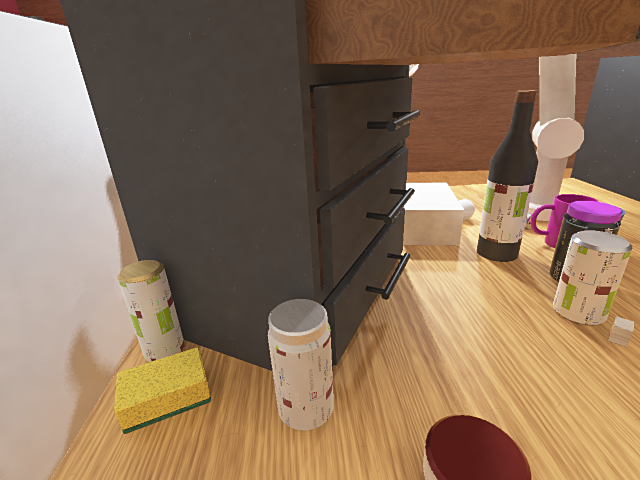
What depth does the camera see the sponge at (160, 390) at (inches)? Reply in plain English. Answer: Somewhere near 15.1 inches.
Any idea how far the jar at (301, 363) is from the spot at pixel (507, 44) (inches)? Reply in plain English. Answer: About 11.8 inches, straight-line.
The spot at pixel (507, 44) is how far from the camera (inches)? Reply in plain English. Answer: Close to 9.2 inches.
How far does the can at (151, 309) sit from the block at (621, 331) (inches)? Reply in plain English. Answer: About 23.6 inches.
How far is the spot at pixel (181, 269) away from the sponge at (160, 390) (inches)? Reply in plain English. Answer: They're about 5.6 inches apart.
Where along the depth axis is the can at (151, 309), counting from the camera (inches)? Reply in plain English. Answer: 17.1 inches from the camera.
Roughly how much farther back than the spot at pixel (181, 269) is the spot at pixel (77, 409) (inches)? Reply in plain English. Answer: Depth difference is 6.7 inches.
